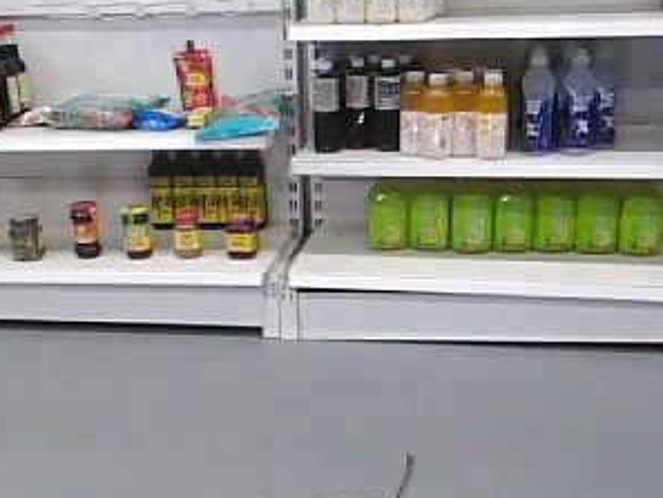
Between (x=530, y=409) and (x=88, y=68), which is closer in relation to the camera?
(x=530, y=409)

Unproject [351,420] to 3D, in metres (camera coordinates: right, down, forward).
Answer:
(0.039, 0.340, 2.154)

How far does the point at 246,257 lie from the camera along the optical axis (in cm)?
264.2

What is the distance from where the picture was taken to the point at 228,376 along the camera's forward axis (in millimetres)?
2371

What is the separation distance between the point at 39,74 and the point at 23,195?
0.321 meters

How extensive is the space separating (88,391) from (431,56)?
1.105 m

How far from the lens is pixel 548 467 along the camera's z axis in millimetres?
1957

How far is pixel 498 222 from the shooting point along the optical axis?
2.582 m

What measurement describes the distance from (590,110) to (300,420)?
0.933 m

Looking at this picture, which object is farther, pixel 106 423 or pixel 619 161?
pixel 619 161

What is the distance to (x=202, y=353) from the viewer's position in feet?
8.130

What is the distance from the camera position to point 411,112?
8.033 ft

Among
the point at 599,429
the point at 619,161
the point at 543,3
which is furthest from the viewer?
the point at 543,3

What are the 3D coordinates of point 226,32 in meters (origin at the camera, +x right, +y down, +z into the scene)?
(-0.261, -0.535, 2.763)

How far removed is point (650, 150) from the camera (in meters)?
2.474

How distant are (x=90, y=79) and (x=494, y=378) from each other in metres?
1.317

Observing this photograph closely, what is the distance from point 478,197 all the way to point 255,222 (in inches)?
21.33

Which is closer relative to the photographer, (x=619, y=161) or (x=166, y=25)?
(x=619, y=161)

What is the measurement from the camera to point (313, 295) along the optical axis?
2505 millimetres

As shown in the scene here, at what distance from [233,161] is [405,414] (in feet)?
2.929

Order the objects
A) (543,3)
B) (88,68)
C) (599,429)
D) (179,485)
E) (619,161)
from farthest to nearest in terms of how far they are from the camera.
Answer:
1. (88,68)
2. (543,3)
3. (619,161)
4. (599,429)
5. (179,485)

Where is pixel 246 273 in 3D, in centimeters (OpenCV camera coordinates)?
(-19.8, 5.8, 254.7)

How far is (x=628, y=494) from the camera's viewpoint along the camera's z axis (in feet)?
6.131
